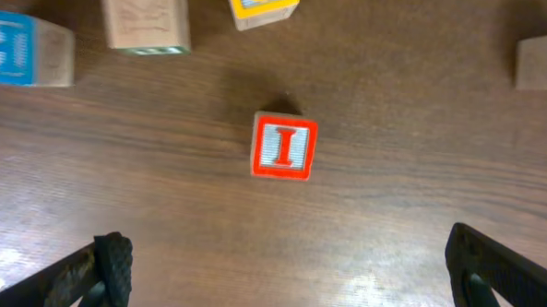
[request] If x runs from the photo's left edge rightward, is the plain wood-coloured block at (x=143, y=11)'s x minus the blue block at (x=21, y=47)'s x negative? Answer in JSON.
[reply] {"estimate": "no"}
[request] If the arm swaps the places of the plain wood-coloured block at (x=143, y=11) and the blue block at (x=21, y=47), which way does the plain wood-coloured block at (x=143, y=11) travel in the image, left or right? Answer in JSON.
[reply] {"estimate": "left"}
